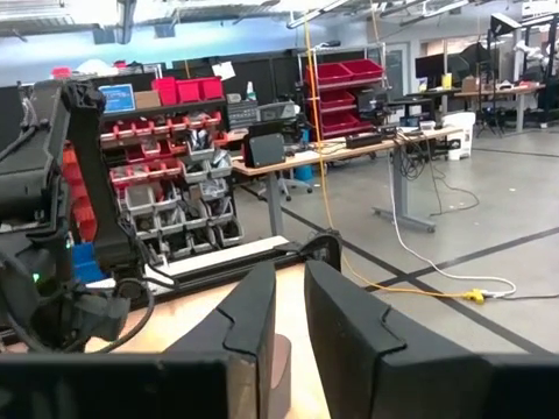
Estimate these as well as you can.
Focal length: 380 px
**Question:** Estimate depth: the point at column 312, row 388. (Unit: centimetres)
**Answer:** 48.1

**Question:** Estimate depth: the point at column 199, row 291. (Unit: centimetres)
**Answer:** 75.6

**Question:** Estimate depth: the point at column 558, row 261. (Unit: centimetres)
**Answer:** 250.8

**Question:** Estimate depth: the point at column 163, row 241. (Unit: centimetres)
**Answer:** 241.9

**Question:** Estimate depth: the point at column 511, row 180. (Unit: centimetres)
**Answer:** 422.4

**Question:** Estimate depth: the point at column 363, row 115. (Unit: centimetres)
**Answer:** 507.2

